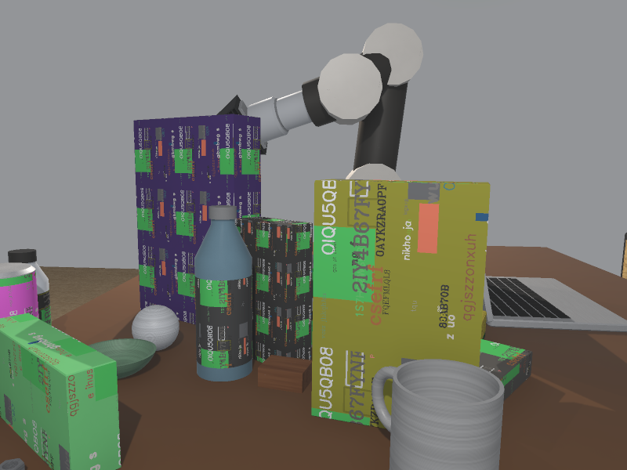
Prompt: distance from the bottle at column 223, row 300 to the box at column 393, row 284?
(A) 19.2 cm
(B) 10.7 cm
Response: (A) 19.2 cm

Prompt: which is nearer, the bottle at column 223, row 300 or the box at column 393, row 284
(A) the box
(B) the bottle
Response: (A) the box

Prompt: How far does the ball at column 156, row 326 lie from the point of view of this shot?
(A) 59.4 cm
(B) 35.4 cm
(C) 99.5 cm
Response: (A) 59.4 cm

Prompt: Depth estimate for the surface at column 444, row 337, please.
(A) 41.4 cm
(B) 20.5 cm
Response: (A) 41.4 cm

